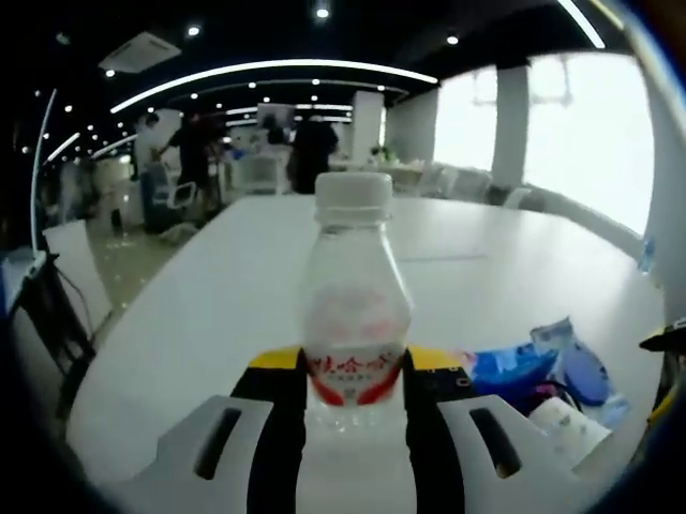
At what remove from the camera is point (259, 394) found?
6.2cm

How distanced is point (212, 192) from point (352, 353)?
11.483ft

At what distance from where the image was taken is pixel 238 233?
0.53m

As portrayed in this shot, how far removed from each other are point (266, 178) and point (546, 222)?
2402 millimetres

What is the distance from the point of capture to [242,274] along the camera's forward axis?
36.0 centimetres

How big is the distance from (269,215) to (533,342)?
72.2 cm

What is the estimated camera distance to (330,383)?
92mm

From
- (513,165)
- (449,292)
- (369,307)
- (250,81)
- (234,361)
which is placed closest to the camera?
(369,307)

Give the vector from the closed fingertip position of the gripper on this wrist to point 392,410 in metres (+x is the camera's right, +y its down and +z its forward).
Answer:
(0.039, 0.094, 0.042)

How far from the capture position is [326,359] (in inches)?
3.47

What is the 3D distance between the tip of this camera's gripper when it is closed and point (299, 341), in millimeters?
142

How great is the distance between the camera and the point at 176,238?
2.23m

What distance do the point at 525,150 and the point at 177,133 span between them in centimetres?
418.8

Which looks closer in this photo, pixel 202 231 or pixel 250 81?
pixel 202 231

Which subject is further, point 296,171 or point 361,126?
point 361,126

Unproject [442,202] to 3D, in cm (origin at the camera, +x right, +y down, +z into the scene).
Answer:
(43.3, -23.2, 102.4)

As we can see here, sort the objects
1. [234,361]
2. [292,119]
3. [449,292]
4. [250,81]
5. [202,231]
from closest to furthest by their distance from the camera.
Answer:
1. [234,361]
2. [449,292]
3. [202,231]
4. [292,119]
5. [250,81]

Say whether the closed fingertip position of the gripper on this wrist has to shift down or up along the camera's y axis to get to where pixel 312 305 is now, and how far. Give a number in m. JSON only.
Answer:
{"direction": "up", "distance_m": 0.029}

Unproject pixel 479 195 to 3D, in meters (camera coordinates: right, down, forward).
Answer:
(1.416, -0.617, 2.199)

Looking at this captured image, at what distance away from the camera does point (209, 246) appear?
0.45 metres

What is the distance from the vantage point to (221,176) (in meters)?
2.87

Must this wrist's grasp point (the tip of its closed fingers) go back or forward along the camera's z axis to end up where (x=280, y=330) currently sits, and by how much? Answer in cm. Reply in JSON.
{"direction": "forward", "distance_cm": 13.1}

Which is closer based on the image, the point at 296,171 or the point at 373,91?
the point at 296,171

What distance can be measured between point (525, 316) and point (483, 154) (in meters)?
3.44

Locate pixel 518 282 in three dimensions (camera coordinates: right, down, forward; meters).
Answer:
(0.342, 0.065, 0.376)

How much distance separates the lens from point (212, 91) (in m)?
3.43

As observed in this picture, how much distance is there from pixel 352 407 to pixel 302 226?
530mm
